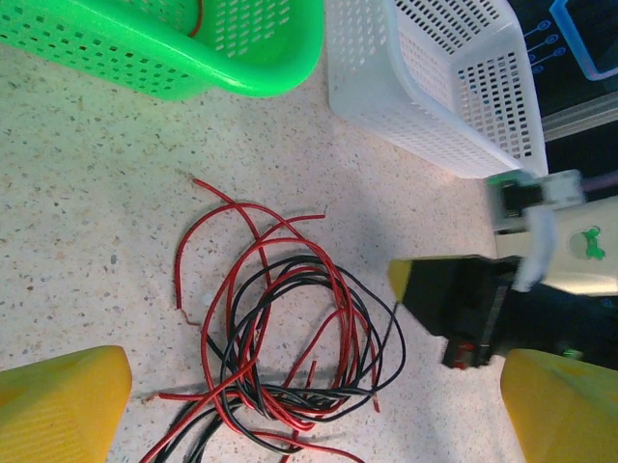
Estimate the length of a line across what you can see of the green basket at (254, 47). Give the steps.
Physical size ≈ 15.8 cm
Edges: (24, 49), (320, 49)
Apparent size = 320 - 24 = 296 px
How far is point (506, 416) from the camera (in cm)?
50.8
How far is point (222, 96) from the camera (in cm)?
28.8
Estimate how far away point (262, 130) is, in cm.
30.9
